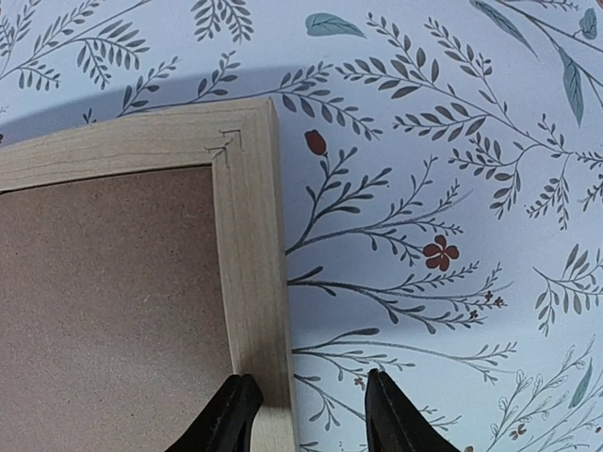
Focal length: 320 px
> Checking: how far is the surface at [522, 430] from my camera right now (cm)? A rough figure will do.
About 13 cm from the camera.
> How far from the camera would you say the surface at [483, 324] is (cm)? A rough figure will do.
12 cm or so.
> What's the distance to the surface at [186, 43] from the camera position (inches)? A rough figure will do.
4 in, roughly.
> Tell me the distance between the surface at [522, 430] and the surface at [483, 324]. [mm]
Around 89 mm.
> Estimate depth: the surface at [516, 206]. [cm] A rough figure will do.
Depth: 12 cm.
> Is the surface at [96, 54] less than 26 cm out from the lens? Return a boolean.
True
